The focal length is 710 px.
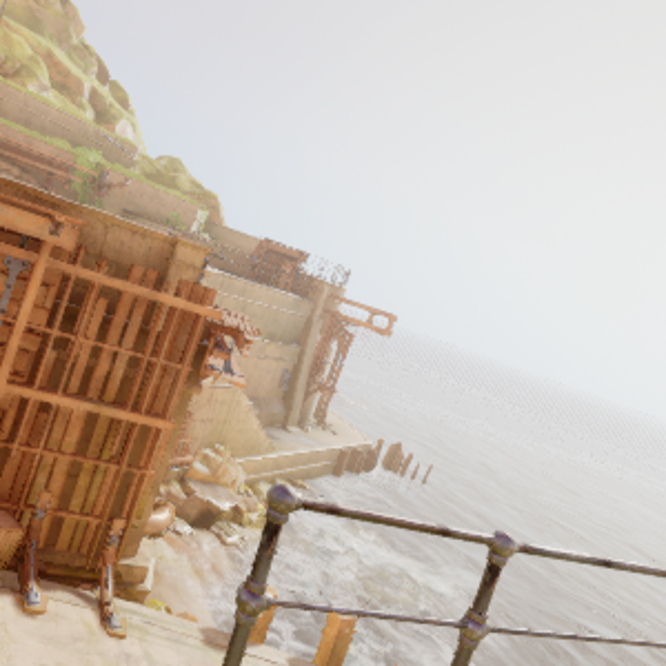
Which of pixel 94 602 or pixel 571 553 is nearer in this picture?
pixel 571 553

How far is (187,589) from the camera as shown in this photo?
1739 cm

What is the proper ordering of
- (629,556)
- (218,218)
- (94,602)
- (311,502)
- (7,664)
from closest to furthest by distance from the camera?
1. (311,502)
2. (7,664)
3. (94,602)
4. (218,218)
5. (629,556)

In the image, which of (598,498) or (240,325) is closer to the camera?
(240,325)

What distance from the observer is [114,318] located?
10.3m

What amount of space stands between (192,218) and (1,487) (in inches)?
949

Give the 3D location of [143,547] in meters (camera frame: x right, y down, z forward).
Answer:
(-3.30, 3.62, 11.96)

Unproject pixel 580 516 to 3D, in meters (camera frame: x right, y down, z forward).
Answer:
(17.21, 12.96, 54.73)

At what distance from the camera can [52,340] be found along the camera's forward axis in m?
9.67

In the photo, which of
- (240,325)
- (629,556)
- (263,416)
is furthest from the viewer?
(629,556)

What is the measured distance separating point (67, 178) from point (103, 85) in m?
18.1

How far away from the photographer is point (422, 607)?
23394 millimetres

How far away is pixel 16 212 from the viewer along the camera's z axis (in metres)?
8.82

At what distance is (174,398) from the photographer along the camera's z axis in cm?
1082

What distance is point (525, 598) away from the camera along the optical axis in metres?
30.6

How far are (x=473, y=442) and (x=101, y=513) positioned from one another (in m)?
65.5

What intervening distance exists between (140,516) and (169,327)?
3151 millimetres

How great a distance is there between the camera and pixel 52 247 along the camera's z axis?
9581 millimetres

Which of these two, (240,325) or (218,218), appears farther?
(218,218)

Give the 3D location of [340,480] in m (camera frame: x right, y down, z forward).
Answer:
(0.10, 7.10, 35.38)

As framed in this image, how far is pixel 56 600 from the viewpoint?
976cm

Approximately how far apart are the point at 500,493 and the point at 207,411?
3432 cm

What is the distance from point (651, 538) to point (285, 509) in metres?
60.7
